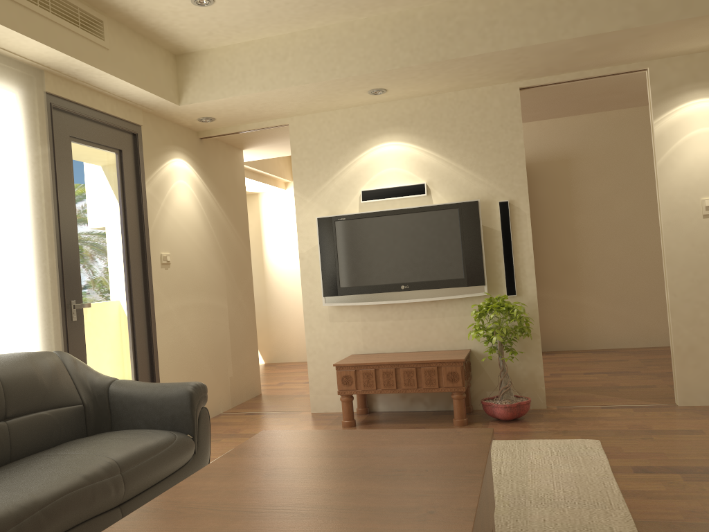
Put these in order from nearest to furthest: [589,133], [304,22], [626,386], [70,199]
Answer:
[70,199] → [304,22] → [626,386] → [589,133]

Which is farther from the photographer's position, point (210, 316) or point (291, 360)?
point (291, 360)

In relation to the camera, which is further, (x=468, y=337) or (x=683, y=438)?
(x=468, y=337)

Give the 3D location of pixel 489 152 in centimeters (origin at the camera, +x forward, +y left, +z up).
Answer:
(495, -108, 91)

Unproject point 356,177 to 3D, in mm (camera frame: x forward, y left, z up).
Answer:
(5247, -15, 754)

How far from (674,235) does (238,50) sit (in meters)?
3.56

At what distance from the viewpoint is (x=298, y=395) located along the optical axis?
622 cm

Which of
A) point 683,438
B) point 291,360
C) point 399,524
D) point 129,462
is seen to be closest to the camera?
point 399,524

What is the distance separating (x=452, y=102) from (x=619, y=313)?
13.6 feet

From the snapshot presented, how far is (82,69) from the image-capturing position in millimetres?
3895

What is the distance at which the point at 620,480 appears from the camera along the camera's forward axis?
316cm

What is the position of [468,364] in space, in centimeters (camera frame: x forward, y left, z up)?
(478, -89, -76)

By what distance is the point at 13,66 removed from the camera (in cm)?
360

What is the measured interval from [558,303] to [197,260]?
15.5 feet

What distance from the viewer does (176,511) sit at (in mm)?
1871

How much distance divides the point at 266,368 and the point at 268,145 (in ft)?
11.0

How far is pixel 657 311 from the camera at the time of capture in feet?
24.9

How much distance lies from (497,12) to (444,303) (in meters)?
2.23

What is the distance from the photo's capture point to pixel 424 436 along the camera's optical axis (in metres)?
2.51

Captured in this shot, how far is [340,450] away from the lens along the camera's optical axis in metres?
2.39

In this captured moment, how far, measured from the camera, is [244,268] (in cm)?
636

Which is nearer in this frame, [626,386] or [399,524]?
[399,524]

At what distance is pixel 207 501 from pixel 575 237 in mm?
6831
